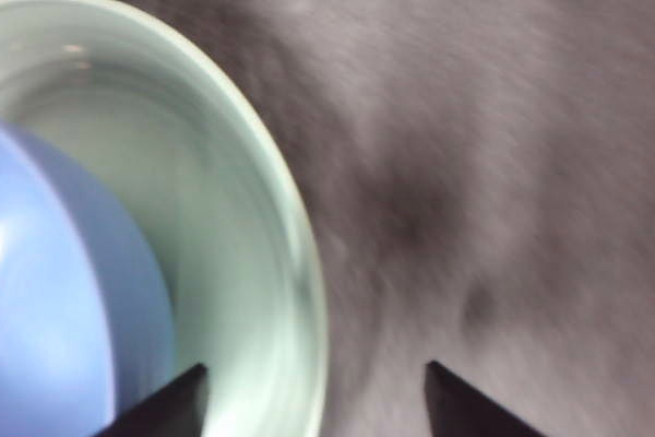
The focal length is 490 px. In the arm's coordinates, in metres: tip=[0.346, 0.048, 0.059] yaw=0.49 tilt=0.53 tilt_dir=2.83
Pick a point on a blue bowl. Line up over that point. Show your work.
Blue bowl: pixel (34, 306)
Going straight down, the gripper lands at: (354, 357)
Gap right in the picture ≈ -0.110 m
Gap up in the picture ≈ 0.012 m
Picture right, in the arm's axes = (cos(yaw), sin(yaw)) = (cos(0.49), sin(0.49)) = (0.882, 0.471)
Picture up, in the arm's axes = (-sin(yaw), cos(yaw)) = (-0.471, 0.882)
Move = gap right × picture right + gap up × picture up = -0.110 × (0.882, 0.471) + 0.012 × (-0.471, 0.882) = (-0.103, -0.041) m
Target = tip + move = (0.346, 0.048) + (-0.103, -0.041) = (0.243, 0.007) m
Distance to move = √((-0.103)² + (-0.041)²) = 0.111 m
Lined up before the move (within 0.02 m)? 0.111 ≥ 0.02, so no
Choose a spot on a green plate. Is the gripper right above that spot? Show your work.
Green plate: pixel (285, 217)
Going straight down, the gripper lands at: (354, 357)
Gap right in the picture ≈ -0.017 m
Gap up in the picture ≈ 0.042 m
Picture right, in the arm's axes = (cos(yaw), sin(yaw)) = (cos(0.49), sin(0.49)) = (0.882, 0.471)
Picture up, in the arm's axes = (-sin(yaw), cos(yaw)) = (-0.471, 0.882)
Move = gap right × picture right + gap up × picture up = -0.017 × (0.882, 0.471) + 0.042 × (-0.471, 0.882) = (-0.035, 0.029) m
Target = tip + move = (0.346, 0.048) + (-0.035, 0.029) = (0.311, 0.077) m
Distance to move = √((-0.035)² + 0.029²) = 0.045 m
Lined up (within 0.02 m)? 0.045 ≥ 0.02, so no
